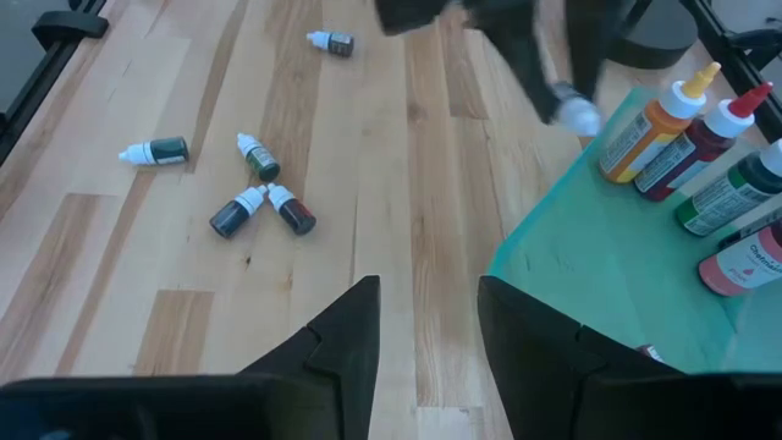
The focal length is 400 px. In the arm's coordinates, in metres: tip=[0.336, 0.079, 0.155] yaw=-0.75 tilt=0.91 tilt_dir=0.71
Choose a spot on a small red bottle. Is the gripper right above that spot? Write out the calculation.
Small red bottle: pixel (706, 138)
Going straight down, the gripper lands at: (372, 388)
Offset right in the picture ≈ 0.246 m
Offset up in the picture ≈ 0.172 m
Picture right, in the arm's axes = (cos(yaw), sin(yaw)) = (cos(-0.75), sin(-0.75)) = (0.732, -0.682)
Picture up, in the arm's axes = (-sin(yaw), cos(yaw)) = (0.682, 0.732)
Move = offset right × picture right + offset up × picture up = 0.246 × (0.732, -0.682) + 0.172 × (0.682, 0.732) = (0.297, -0.042) m
New position = tip + move = (0.336, 0.079) + (0.297, -0.042) = (0.633, 0.037) m
Length of the move = √(0.297² + (-0.042)²) = 0.300 m
Lined up (within 0.02 m)? 0.300 ≥ 0.02, so no
